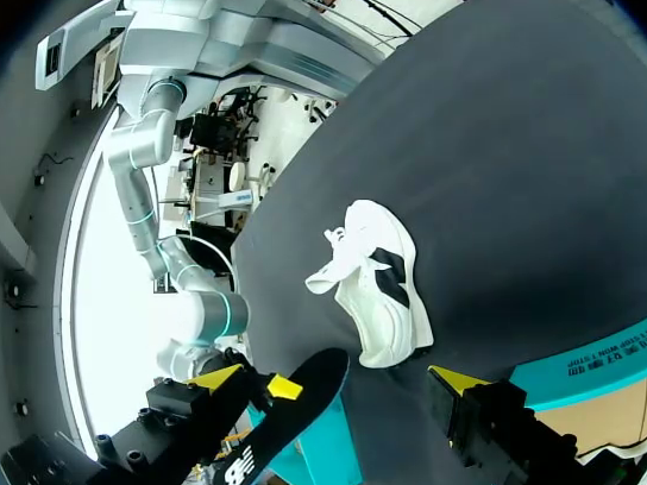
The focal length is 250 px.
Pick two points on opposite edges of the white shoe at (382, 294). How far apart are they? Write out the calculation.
True span ≈ 23.8 cm
Edge pixels: (336, 229), (418, 346)
Span in pixels = √((418 - 336)² + (346 - 229)²) = 143 px
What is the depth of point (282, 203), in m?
0.759
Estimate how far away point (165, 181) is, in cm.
299.0
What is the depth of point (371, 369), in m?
0.484
